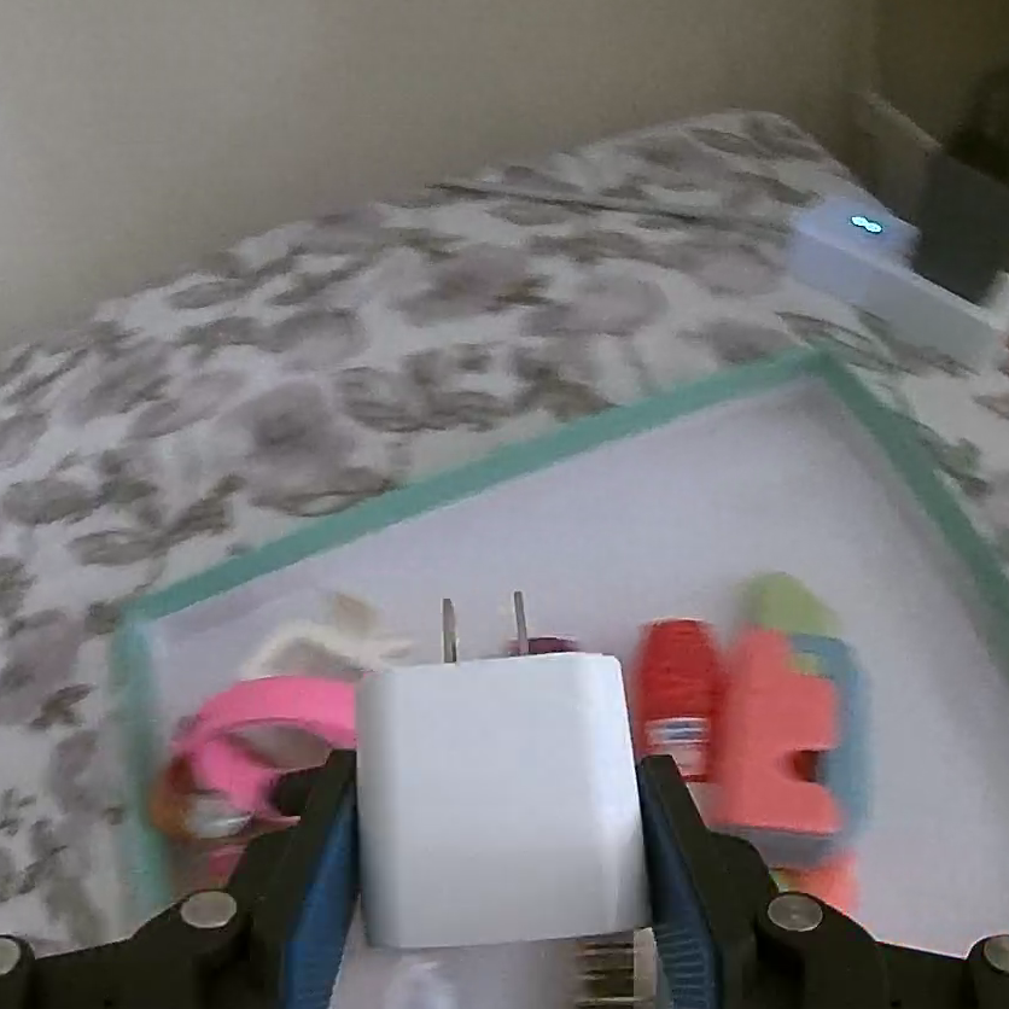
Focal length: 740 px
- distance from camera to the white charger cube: 0.099 m
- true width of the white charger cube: 0.040 m
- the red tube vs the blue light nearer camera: the red tube
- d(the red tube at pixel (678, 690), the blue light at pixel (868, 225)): 0.251 m
